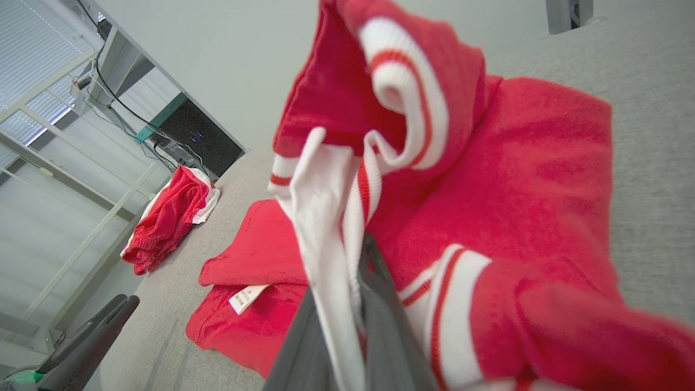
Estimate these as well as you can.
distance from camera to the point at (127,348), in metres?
0.321 m.
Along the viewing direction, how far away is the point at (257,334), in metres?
0.181 m.
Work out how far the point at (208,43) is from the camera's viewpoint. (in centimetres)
66.8 cm.
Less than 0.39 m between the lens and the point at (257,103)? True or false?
False.
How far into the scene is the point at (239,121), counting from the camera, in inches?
34.6 in.
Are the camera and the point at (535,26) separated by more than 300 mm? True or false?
True.
